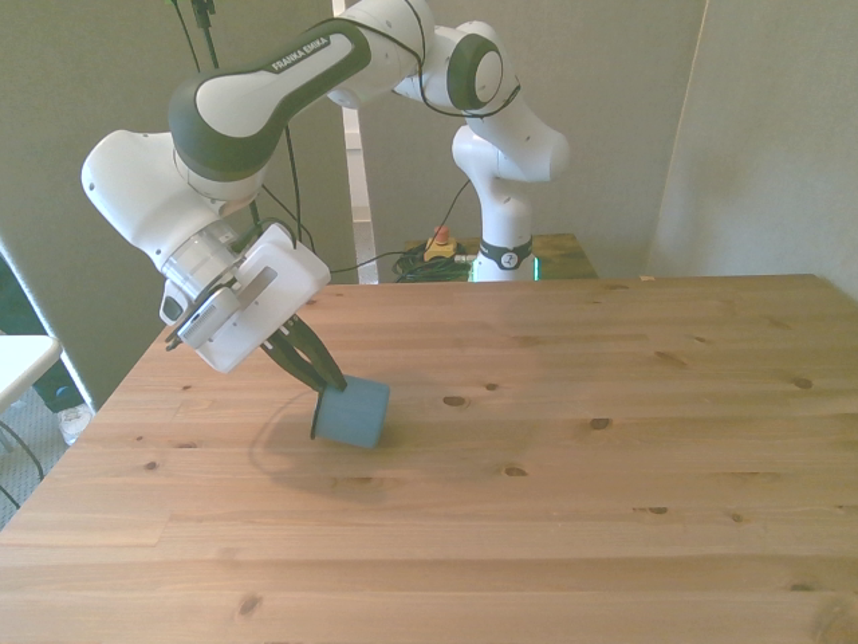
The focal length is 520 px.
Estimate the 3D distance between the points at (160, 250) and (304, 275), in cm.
14.8
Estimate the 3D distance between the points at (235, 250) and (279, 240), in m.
0.055
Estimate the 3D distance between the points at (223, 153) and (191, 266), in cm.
11.9
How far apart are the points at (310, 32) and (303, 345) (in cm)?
33.5
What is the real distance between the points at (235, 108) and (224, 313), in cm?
21.6
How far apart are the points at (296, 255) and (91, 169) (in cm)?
21.0
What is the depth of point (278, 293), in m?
0.539
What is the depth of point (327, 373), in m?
0.585
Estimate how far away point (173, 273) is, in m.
0.528
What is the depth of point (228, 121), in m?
0.471
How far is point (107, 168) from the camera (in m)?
0.502
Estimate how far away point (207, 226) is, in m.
0.542
